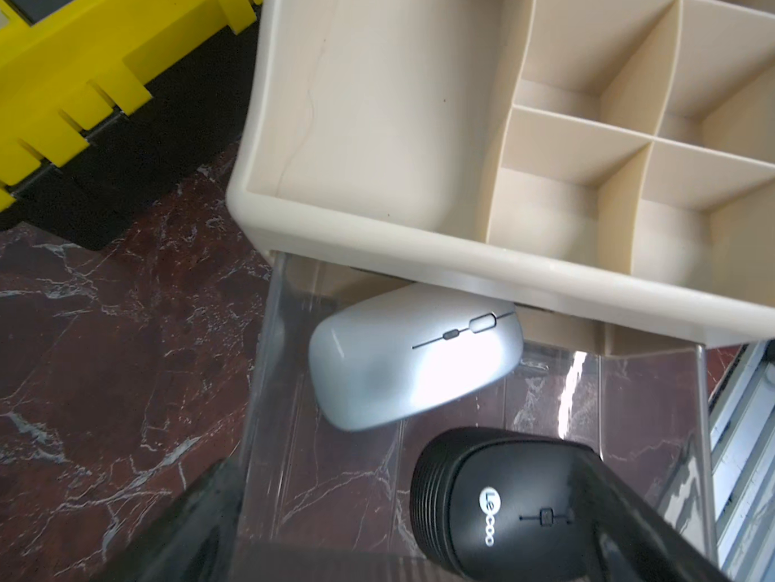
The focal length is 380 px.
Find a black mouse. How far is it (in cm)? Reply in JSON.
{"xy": [502, 507], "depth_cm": 16.4}
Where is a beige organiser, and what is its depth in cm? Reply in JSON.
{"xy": [391, 94], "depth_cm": 17.3}
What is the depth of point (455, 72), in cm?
17.9
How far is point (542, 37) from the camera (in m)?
0.16
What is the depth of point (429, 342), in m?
0.18
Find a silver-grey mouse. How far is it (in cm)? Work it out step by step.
Location: (410, 365)
Edges: (313, 382), (516, 315)
Size in the image = sqrt((516 - 313)**2 + (382 - 315)**2) = 214 px
Physical size ~ 10.7 cm
Distance from the camera = focal length * physical size / size in the image = 380 * 10.7 / 214 = 19.0 cm
